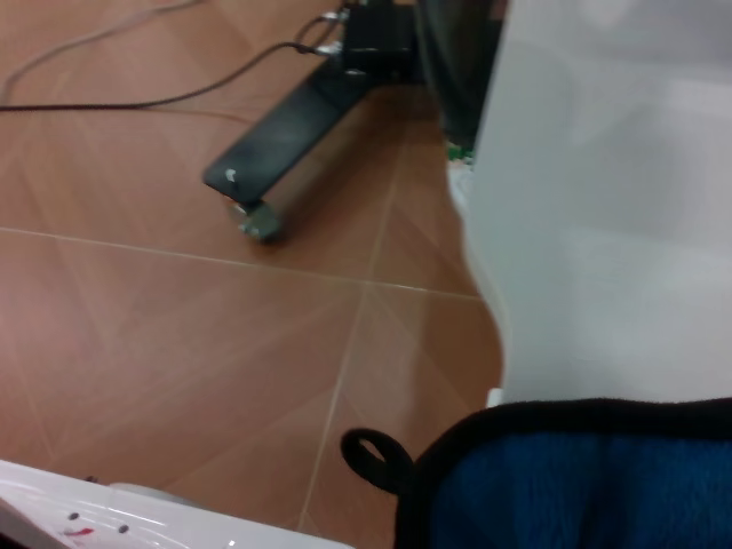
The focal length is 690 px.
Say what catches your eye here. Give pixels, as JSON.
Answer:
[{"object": "white upright panel", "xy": [605, 207]}, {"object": "brown tiled floor", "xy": [172, 310]}, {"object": "blue rag", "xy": [572, 485]}]

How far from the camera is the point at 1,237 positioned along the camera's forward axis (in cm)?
67.2
